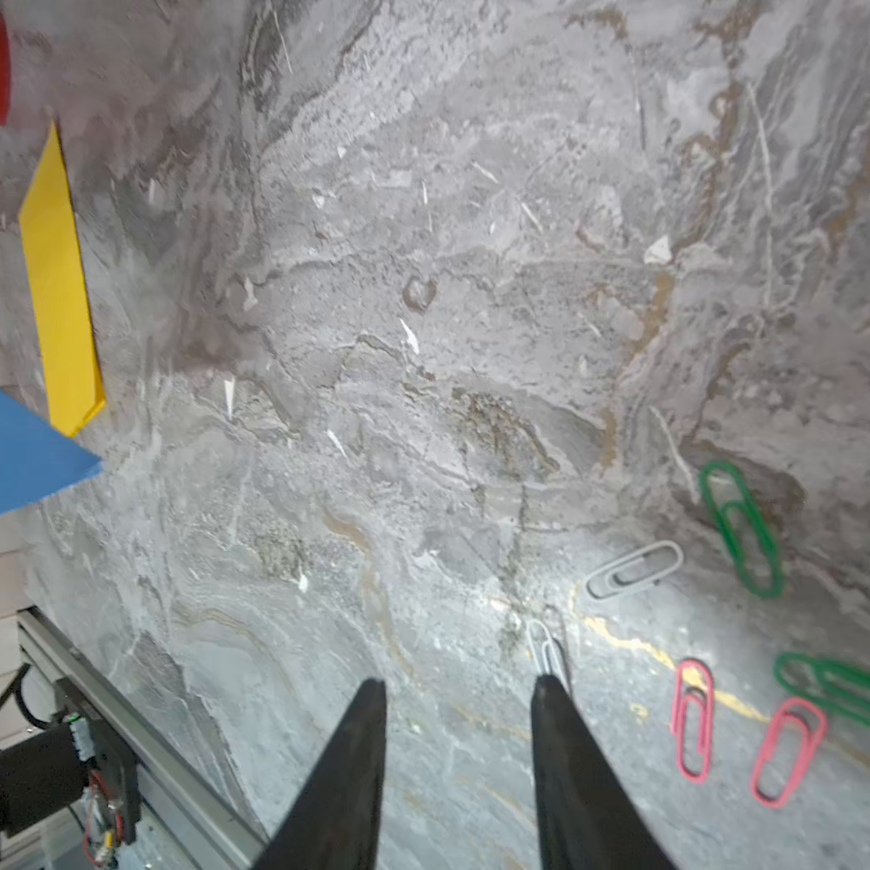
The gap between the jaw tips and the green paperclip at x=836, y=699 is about 7.6 cm.
